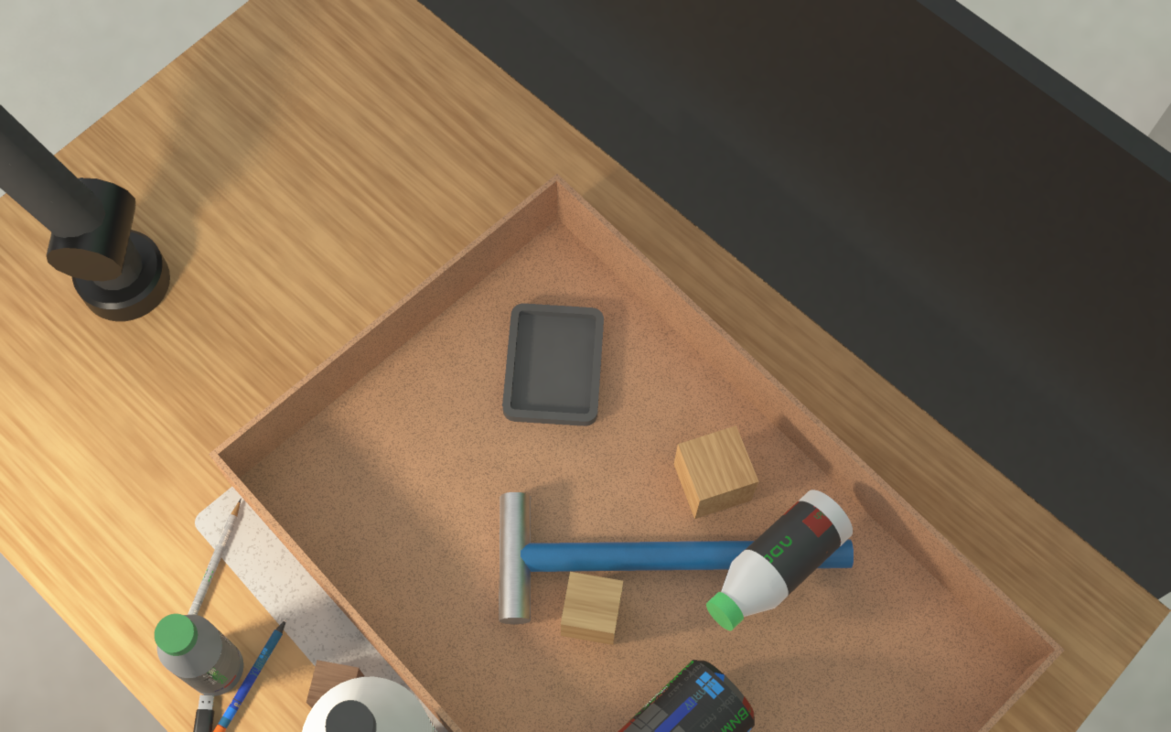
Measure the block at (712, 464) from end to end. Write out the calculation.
Actual size ~ 6.9 cm
Edges: (703, 435), (728, 508)
Size in the image = sqrt((728 - 703)**2 + (508 - 435)**2) = 77 px
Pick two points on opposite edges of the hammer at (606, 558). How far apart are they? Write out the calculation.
Actual size ~ 20.0 cm
Edges: (500, 558), (733, 560)
Size in the image = sqrt((733 - 500)**2 + (560 - 558)**2) = 233 px
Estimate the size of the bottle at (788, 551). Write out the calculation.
Actual size ~ 14.1 cm
Edges: (715, 620), (838, 505)
Size in the image = sqrt((838 - 715)**2 + (620 - 505)**2) = 168 px
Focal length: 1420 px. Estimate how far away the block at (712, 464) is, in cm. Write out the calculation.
Depth = focal length * actual size / size in the image = 1420 * 6.9 / 77 = 127.2 cm
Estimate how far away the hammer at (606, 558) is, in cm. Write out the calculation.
Depth = focal length * actual size / size in the image = 1420 * 20.0 / 233 = 121.9 cm
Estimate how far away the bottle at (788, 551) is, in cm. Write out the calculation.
Depth = focal length * actual size / size in the image = 1420 * 14.1 / 168 = 119.2 cm
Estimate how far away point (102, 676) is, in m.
2.127
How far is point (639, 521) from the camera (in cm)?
125.5
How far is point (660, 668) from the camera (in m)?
1.205
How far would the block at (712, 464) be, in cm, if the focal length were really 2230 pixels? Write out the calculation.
Depth = focal length * actual size / size in the image = 2230 * 6.9 / 77 = 199.8 cm
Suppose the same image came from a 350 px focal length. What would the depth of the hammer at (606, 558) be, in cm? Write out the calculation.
Depth = focal length * actual size / size in the image = 350 * 20.0 / 233 = 30.0 cm
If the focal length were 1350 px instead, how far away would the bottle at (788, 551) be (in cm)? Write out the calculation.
Depth = focal length * actual size / size in the image = 1350 * 14.1 / 168 = 113.3 cm
